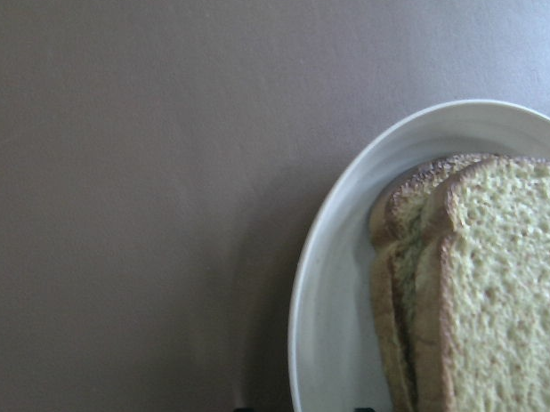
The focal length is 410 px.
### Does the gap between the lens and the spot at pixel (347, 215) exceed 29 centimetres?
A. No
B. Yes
A

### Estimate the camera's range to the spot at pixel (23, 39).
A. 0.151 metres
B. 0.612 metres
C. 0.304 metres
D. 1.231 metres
A

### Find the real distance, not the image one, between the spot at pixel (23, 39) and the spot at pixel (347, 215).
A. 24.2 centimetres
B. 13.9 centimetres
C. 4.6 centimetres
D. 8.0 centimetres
B

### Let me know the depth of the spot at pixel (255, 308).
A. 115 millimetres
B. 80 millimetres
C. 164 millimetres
C

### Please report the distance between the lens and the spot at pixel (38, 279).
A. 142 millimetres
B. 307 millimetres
A

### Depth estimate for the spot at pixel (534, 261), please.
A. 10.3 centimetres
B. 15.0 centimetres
B

